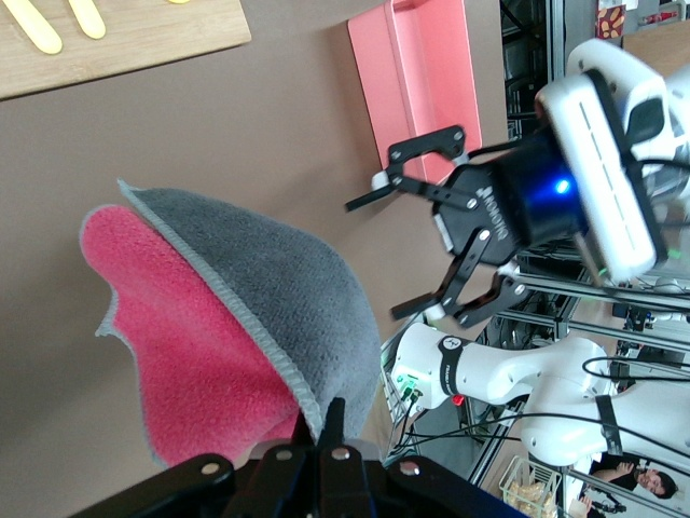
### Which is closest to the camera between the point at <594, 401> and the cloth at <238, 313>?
the cloth at <238, 313>

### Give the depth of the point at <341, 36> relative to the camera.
70.9 cm

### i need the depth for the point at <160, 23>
48.1 cm

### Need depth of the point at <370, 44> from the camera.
69.8 cm

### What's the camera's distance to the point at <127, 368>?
50.5 cm

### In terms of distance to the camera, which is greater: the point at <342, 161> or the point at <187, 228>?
the point at <342, 161>

